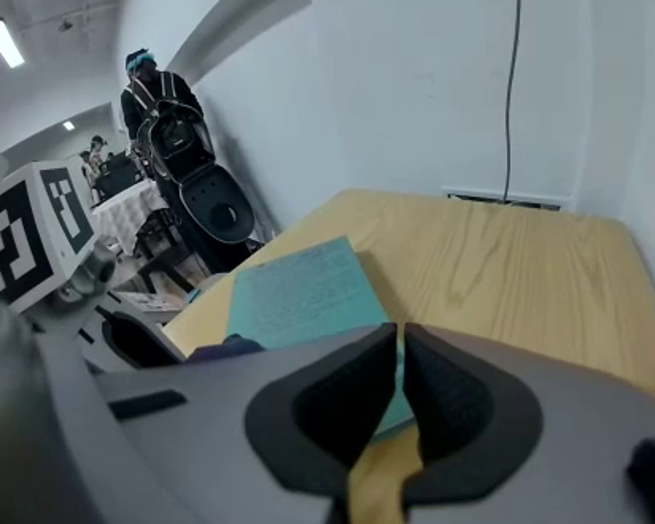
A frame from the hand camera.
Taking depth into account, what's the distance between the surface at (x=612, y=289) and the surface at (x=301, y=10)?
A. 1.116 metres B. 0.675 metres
A

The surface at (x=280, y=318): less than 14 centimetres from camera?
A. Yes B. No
B

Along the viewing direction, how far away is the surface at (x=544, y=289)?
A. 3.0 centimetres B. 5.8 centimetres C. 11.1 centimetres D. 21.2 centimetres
D

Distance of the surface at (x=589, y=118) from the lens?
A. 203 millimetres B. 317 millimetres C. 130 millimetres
A

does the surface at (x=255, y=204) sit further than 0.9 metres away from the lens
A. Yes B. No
A

